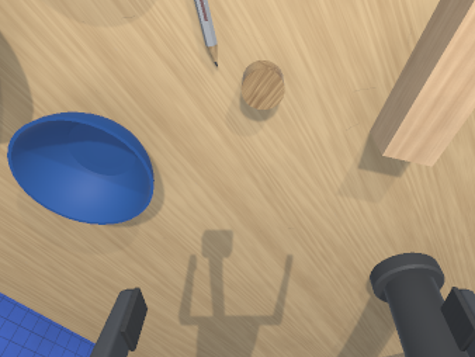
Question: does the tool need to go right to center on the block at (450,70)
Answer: Yes

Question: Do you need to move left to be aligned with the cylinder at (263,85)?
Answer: Yes

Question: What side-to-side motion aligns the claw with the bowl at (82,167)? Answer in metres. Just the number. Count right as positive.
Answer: -0.189

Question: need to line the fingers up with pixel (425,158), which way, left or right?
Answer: right

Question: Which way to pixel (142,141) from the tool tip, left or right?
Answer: left

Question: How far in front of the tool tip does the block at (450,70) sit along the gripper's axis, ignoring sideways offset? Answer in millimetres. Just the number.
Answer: 159

